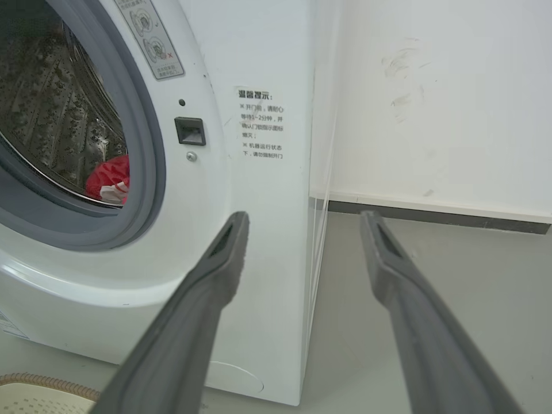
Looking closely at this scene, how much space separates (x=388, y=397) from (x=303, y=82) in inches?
21.62

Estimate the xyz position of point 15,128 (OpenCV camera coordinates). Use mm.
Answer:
(-464, -140, 523)

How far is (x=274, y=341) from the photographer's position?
35.3 cm

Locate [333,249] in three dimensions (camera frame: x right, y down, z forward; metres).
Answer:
(0.160, 0.119, 0.788)

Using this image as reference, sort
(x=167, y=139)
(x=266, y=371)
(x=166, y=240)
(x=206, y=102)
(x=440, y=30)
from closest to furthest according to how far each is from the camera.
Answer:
(x=206, y=102)
(x=167, y=139)
(x=166, y=240)
(x=266, y=371)
(x=440, y=30)

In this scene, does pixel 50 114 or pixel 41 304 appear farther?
pixel 50 114

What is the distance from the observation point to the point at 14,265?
418 mm

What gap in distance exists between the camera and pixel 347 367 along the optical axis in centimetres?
53.2

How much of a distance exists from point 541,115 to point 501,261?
383 mm

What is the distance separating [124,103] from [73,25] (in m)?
0.06

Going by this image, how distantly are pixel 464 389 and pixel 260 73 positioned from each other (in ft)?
0.58

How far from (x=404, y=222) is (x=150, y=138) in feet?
2.66

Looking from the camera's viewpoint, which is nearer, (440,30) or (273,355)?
(273,355)

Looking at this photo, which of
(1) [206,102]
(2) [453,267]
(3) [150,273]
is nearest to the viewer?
(1) [206,102]

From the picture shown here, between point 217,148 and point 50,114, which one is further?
point 50,114

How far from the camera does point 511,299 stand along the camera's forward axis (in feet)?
2.03

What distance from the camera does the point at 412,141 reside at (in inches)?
29.04

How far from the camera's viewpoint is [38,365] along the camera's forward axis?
0.56 meters

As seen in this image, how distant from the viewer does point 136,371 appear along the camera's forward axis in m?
0.06

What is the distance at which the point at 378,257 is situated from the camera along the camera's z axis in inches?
3.43

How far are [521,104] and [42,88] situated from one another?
3.433 ft

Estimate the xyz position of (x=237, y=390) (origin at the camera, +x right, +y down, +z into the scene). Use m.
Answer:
(-0.064, 0.305, 0.476)

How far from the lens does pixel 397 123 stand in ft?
2.37
